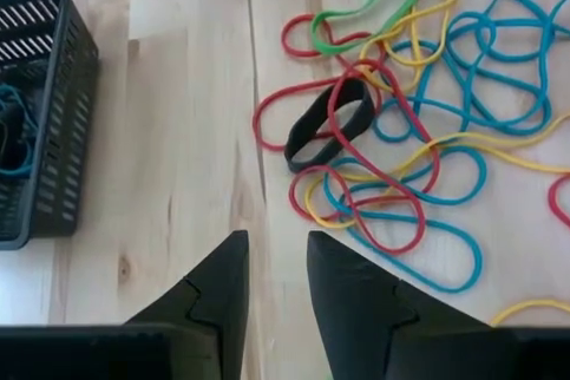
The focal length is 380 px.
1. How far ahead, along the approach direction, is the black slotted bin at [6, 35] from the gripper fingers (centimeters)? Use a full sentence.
The forward distance from the fingertips along the approach axis to the black slotted bin at [6, 35] is 17.2 cm.
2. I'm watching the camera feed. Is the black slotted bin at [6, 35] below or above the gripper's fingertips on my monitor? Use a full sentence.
The black slotted bin at [6, 35] appears above the gripper's fingertips in the frame.
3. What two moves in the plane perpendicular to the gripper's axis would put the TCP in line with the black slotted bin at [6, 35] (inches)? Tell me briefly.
It's 6.6 in to the left and 2.4 in up.
